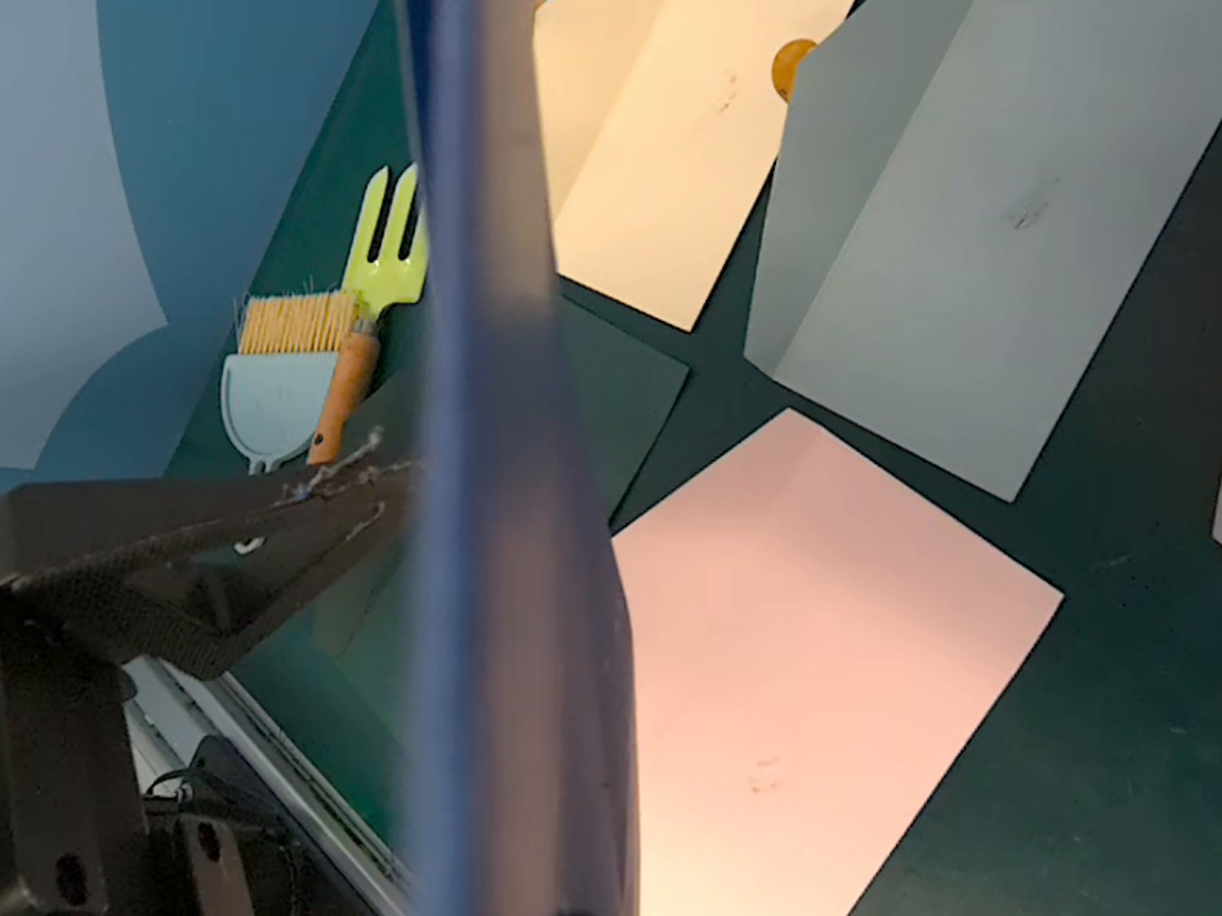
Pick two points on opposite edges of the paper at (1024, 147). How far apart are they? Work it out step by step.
True span ≈ 14.3 cm
Edges: (828, 41), (1163, 223)
Apparent span = √((1163 - 828)² + (223 - 41)²) = 381 px
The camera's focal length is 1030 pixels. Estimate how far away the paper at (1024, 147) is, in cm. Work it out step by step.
Depth = focal length × true span / apparent span = 1030 × 14.3 / 381 = 38.7 cm
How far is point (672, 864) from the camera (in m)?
0.42
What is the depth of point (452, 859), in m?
0.06
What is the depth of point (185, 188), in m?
0.72
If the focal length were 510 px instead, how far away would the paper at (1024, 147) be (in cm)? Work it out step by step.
Depth = focal length × true span / apparent span = 510 × 14.3 / 381 = 19.1 cm
